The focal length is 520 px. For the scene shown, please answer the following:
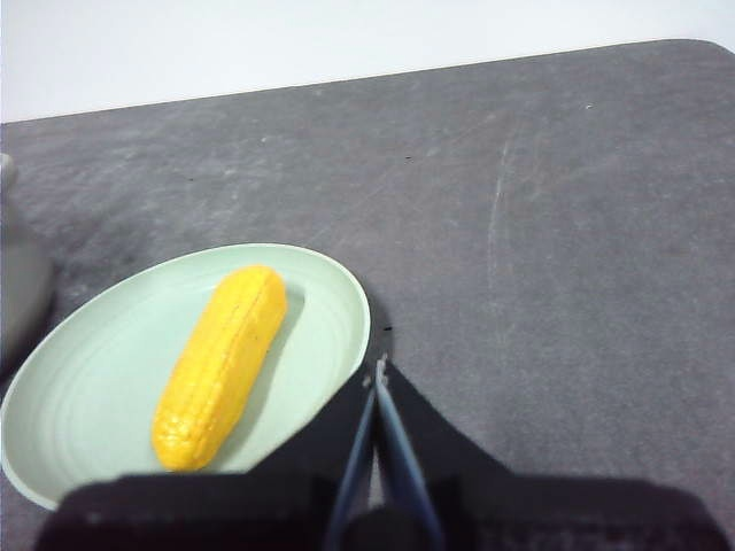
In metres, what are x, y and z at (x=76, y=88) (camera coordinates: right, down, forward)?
(-0.461, -0.285, 0.799)

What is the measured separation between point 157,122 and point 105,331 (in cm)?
47.4

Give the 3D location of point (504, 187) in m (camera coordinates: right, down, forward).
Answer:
(0.107, -0.072, 0.432)

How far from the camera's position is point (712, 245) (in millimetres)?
333

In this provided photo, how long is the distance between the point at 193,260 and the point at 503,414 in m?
0.236

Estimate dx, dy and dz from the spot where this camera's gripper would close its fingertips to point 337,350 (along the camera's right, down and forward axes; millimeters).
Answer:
(-23, 19, 166)

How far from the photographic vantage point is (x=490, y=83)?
65.1cm

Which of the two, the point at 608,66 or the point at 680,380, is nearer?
the point at 680,380

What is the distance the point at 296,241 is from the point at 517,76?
1.341 ft

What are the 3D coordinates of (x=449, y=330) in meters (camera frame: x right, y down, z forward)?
(0.043, 0.033, 0.306)

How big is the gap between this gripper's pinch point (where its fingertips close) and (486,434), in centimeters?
13.4

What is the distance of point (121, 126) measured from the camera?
0.729 m

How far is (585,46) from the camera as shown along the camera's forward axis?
2.298ft

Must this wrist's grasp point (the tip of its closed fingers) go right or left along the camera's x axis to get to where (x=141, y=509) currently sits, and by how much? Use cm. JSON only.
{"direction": "left", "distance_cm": 2.4}

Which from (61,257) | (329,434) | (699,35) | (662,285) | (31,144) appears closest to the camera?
(329,434)

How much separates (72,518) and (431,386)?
0.763ft

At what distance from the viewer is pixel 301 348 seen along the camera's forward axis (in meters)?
0.309

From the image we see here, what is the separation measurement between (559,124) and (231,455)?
0.435 m

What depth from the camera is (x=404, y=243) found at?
15.24 inches

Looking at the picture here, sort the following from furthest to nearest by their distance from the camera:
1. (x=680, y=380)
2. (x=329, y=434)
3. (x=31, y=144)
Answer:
(x=31, y=144), (x=680, y=380), (x=329, y=434)

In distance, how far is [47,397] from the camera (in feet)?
0.958

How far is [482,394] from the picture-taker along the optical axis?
26.5cm

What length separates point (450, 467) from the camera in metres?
0.081

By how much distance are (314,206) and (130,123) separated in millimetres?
429

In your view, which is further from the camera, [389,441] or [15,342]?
[15,342]

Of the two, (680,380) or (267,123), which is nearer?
(680,380)

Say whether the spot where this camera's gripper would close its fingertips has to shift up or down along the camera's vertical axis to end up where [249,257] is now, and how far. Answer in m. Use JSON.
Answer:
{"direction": "up", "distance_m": 0.037}
